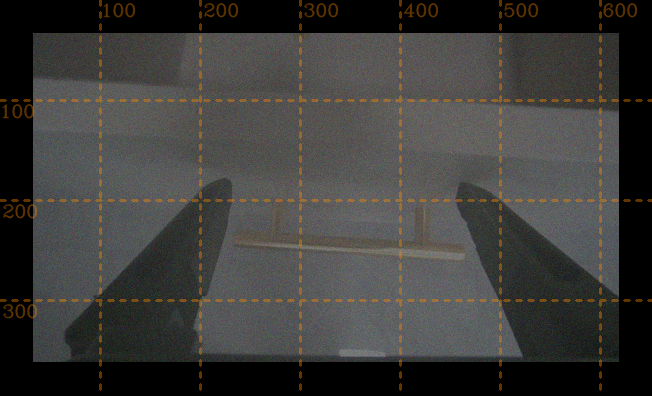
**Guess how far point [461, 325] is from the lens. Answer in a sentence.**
Relative to the camera, point [461, 325] sits at a depth of 616 millimetres.

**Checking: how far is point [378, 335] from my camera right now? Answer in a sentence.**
The range from the camera to point [378, 335] is 620 millimetres.

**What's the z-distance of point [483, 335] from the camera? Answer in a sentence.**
The estimated depth of point [483, 335] from the camera is 618 millimetres.

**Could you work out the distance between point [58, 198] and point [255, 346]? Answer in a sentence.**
The 3D distance between point [58, 198] and point [255, 346] comes to 569 millimetres.

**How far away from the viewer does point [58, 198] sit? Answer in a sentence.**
The camera is separated from point [58, 198] by 693 millimetres.

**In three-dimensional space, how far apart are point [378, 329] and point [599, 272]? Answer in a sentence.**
The 3D distance between point [378, 329] and point [599, 272] comes to 478 millimetres.

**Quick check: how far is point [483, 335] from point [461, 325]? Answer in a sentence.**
Going straight from point [483, 335] to point [461, 325] covers 51 millimetres.

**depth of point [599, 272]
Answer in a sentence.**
The camera sees point [599, 272] at a depth of 624 millimetres.

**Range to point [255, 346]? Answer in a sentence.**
The z-distance from the camera to point [255, 346] is 616 millimetres.

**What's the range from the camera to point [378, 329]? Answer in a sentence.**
Seen from the camera, point [378, 329] lies at a depth of 619 millimetres.

